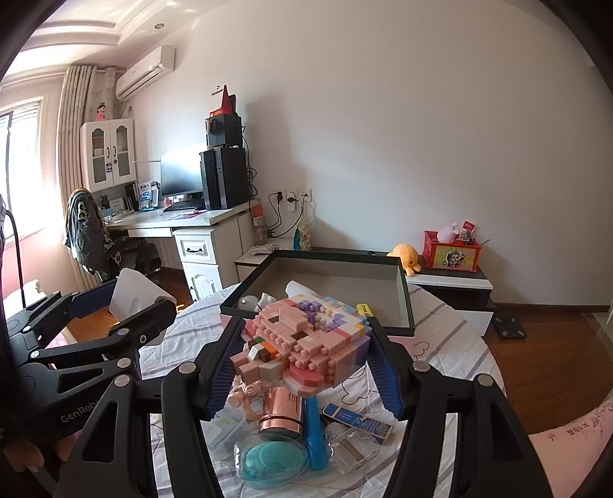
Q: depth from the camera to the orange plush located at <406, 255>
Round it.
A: 45in.
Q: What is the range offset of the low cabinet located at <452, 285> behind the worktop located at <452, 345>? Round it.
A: 29in.
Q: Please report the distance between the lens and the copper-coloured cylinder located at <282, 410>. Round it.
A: 8in.
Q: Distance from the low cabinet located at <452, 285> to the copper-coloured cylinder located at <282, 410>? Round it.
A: 44in.
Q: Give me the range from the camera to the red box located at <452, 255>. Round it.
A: 44in.
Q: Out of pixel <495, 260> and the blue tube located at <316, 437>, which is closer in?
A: The blue tube located at <316, 437>.
